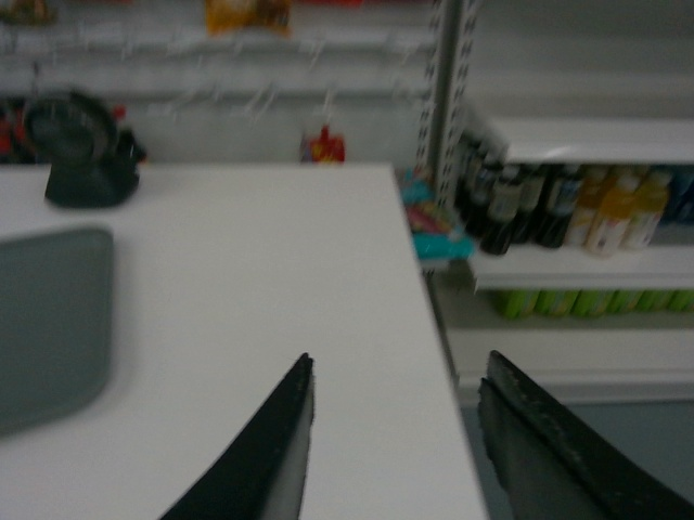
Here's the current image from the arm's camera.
Q1. distance from camera to the spot at (479,180)?
1: 338 mm 2: 575 mm 3: 976 mm
A1. 3

Q2. Distance from the spot at (479,180) to the spot at (482,101)?
1: 1504 mm 2: 744 mm 3: 369 mm 4: 182 mm
A2. 4

Q3. is the camera less than 600 mm away from the spot at (426,441)
1: Yes 2: No
A3. 1

Q4. distance from the spot at (426,441) to the spot at (92,40)?
1: 1033 mm 2: 610 mm
A4. 1

Q5. Between the spot at (482,101) and the spot at (420,467), which is nearer the lens?
1: the spot at (482,101) 2: the spot at (420,467)
A5. 2

Q6. What's the depth of the spot at (92,40) in this frame?
1: 1876 mm 2: 899 mm
A6. 2

